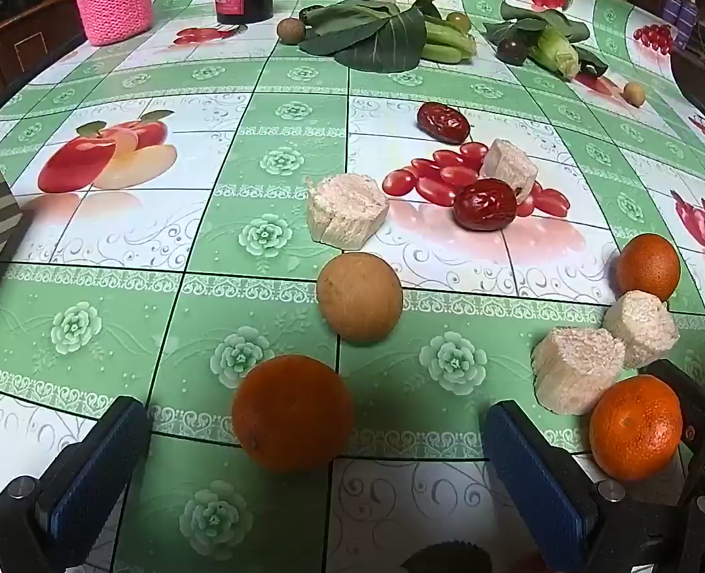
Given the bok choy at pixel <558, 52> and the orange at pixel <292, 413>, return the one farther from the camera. the bok choy
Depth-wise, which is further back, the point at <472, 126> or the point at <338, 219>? the point at <472, 126>
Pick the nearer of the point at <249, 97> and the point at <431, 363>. the point at <431, 363>
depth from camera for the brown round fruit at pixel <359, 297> approx. 11.6 cm
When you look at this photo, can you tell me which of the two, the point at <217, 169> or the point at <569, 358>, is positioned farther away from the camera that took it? the point at <217, 169>
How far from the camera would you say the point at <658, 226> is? approx. 18.6 cm
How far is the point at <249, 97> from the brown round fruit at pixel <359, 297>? approx. 16.9 cm
